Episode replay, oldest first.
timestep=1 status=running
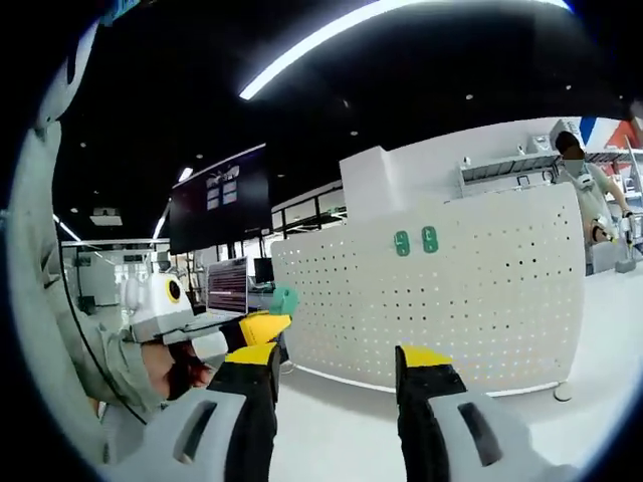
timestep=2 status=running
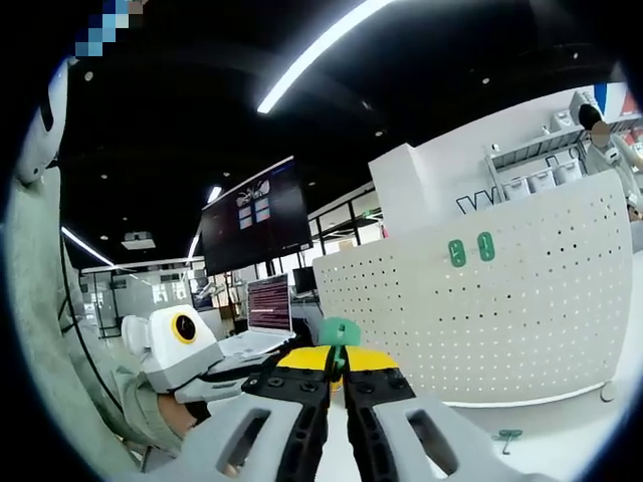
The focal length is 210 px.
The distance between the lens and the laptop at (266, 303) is 85.8cm.
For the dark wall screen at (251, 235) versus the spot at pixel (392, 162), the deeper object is the spot at pixel (392, 162).
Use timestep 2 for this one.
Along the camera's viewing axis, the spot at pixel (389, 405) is 5.4cm out.
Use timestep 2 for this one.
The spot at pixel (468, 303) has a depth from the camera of 28.7cm.
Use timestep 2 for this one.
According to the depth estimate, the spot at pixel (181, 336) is 12.8cm from the camera.
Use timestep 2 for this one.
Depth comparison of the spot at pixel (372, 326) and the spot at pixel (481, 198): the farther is the spot at pixel (481, 198).
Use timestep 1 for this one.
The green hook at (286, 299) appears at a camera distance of 19.8cm.
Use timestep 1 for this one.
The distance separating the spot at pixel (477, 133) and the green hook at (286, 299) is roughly 316.0cm.
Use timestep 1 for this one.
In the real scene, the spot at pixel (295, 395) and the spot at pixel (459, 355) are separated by 36.1cm, point to point.
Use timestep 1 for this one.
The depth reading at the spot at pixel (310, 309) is 49.8cm.
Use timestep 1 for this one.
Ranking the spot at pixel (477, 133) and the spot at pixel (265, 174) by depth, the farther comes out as the spot at pixel (477, 133).
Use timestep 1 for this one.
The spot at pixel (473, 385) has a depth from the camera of 27.0cm.
